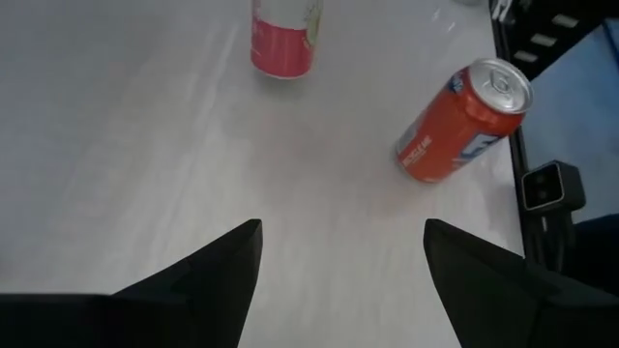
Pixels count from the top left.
Q1. The surface at 415,86 vs the orange can @ 462,122, which is nearer the lens?
A1. the orange can @ 462,122

Q2. Depth estimate for the surface at 176,273, please. (in millimetres)
A2. about 67 mm

Q3. is the surface at 469,130 behind the surface at 212,70 depth-wise
(yes/no)
A3. no

Q4. how far away is the surface at 336,57 from the camera in this shot
(in millimetres)
A4. about 386 mm

